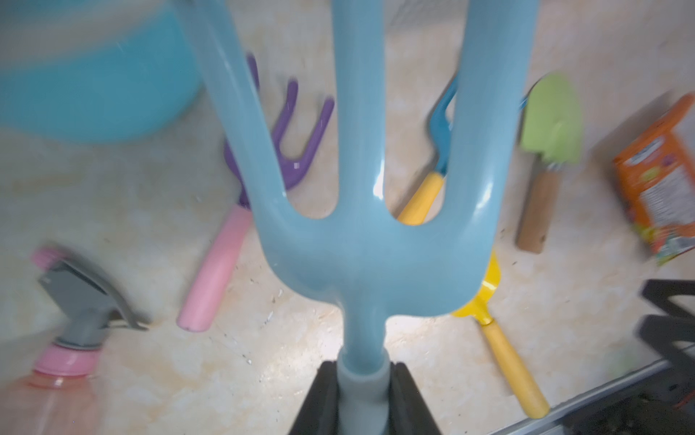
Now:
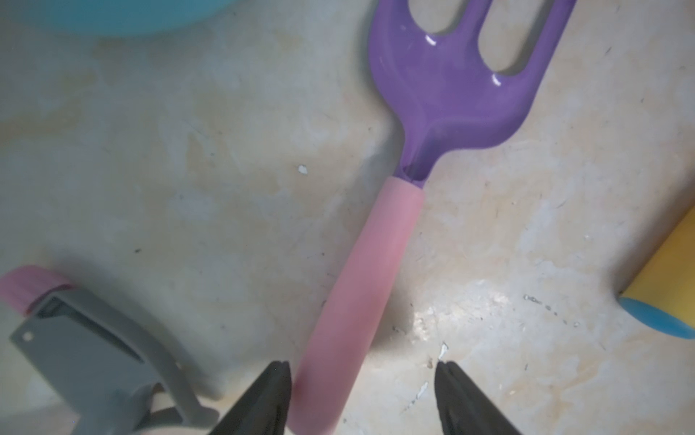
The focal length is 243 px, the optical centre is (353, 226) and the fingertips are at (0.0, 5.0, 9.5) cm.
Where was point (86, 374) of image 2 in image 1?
[76, 299]
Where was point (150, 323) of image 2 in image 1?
[111, 280]
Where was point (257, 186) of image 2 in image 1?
[175, 207]
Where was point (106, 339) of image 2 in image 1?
[88, 282]
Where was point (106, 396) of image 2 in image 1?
[85, 310]
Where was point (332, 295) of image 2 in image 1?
[208, 257]
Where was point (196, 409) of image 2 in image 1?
[135, 324]
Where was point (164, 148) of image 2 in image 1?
[126, 191]
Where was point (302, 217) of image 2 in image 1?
[198, 222]
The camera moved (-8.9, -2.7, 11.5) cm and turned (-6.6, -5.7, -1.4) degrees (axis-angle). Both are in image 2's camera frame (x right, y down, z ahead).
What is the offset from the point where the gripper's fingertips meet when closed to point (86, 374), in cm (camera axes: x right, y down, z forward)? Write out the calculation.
In image 1: (76, 299)
Lens distortion: small
Corrected for the turn = (76, 299) rotated by (6.6, 5.7, 1.4) degrees = (130, 258)
Disparity in y = 258 - 374 = -116 px
Pixels from centre = 258 - 226 = 32 px
Depth = (focal length · move down - pixels from centre · move ahead) / disparity = (243 · (-2.7) - 32 · 11.5) / (-116) = (-656.1 - 368) / (-116) = -1024.1 / (-116) = 8.8 cm
Right of the camera ≈ -9.7 cm
Down from the camera ≈ 5.0 cm
From the fingertips = (right, down, depth) - fingertips = (-9.7, 5.0, 8.8) - (0.0, 5.0, 9.5) = (-9.7, 0.0, -0.7) cm
Between the fingers? no
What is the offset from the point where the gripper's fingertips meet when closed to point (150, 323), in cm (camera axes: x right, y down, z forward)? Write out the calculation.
In image 1: (111, 280)
Lens distortion: small
Corrected for the turn = (111, 280) rotated by (6.6, 5.7, 1.4) degrees = (157, 243)
Disparity in y = 243 - 323 = -80 px
Pixels from centre = 243 - 226 = 17 px
Depth = (focal length · move down - pixels from centre · move ahead) / disparity = (243 · (-2.7) - 17 · 11.5) / (-80) = (-656.1 - 195.5) / (-80) = -851.6 / (-80) = 10.6 cm
Right of the camera ≈ -8.9 cm
Down from the camera ≈ 4.0 cm
From the fingertips = (right, down, depth) - fingertips = (-8.9, 4.0, 10.6) - (0.0, 5.0, 9.5) = (-8.9, -1.0, 1.1) cm
Between the fingers? no
